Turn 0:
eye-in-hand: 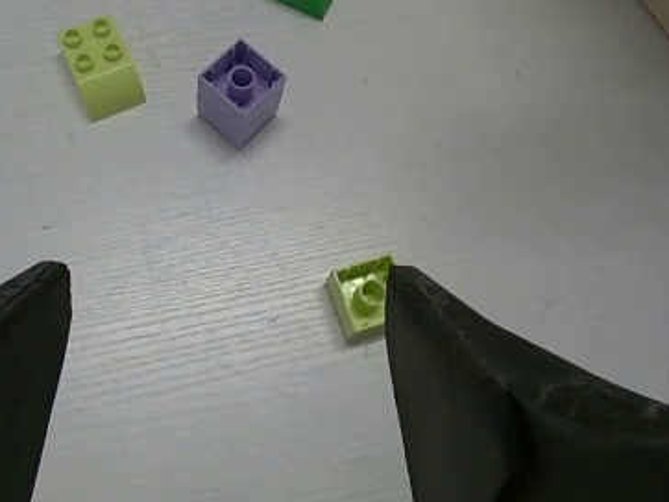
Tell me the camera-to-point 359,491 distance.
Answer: 34.8 cm
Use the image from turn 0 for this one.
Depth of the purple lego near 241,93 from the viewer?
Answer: 34.7 cm
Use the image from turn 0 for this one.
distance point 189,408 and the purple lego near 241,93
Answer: 15.3 cm
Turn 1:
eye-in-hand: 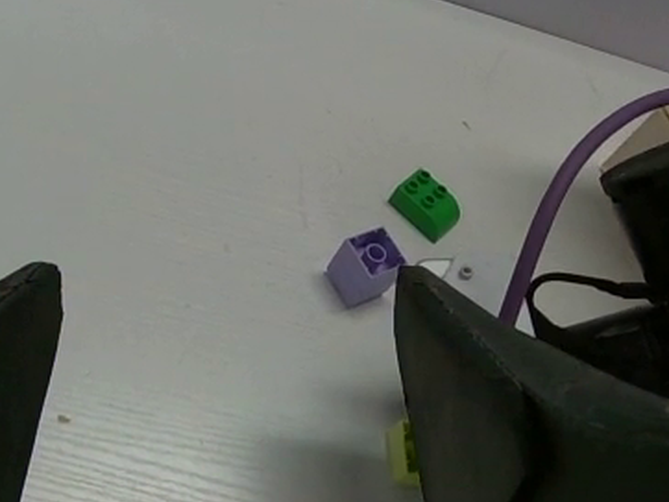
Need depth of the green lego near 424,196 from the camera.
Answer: 54.1 cm
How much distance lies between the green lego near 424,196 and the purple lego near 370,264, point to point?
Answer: 9.7 cm
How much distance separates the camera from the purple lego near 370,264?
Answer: 46.8 cm
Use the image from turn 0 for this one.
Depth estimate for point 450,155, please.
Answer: 40.6 cm
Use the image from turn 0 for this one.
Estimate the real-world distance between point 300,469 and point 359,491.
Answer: 2.9 cm
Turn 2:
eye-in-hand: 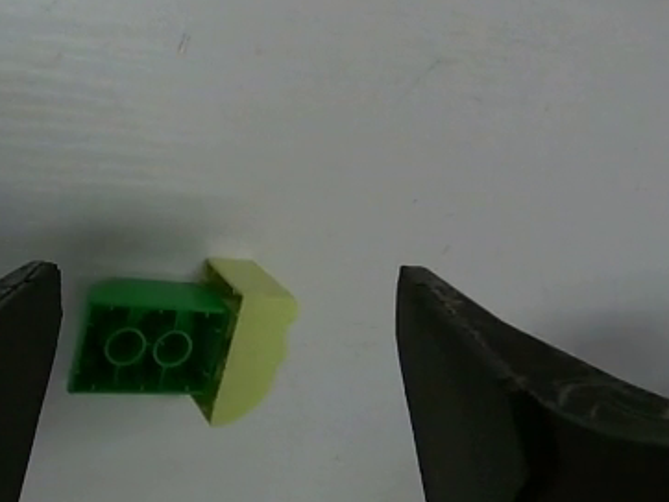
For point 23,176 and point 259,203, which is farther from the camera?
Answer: Point 259,203
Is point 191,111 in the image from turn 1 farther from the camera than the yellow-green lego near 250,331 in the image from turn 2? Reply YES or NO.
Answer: YES
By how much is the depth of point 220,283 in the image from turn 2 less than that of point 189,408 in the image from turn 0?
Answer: 10.0 cm
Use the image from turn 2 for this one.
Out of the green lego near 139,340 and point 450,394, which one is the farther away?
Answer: The green lego near 139,340
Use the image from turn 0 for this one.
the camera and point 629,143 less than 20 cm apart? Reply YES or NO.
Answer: NO
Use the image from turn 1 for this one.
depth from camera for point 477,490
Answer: 9.9 cm
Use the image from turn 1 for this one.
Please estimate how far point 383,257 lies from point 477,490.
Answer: 37.4 cm
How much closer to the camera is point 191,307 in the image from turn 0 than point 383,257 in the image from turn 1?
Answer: 11.7 cm
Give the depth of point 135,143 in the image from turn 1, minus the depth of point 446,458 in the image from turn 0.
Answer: 39.5 cm
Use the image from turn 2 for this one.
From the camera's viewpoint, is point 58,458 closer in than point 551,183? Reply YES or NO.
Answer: YES
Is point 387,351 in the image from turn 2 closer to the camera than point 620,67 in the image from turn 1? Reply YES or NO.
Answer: YES
